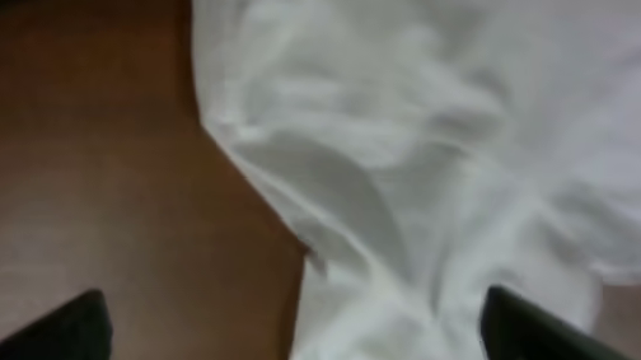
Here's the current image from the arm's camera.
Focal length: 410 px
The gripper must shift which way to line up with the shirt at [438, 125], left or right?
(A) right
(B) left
(A) right
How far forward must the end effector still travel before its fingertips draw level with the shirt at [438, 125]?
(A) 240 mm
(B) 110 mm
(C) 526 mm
(B) 110 mm
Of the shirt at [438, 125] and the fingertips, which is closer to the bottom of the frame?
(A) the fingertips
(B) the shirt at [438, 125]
(A) the fingertips
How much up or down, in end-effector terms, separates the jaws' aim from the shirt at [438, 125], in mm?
4 mm up
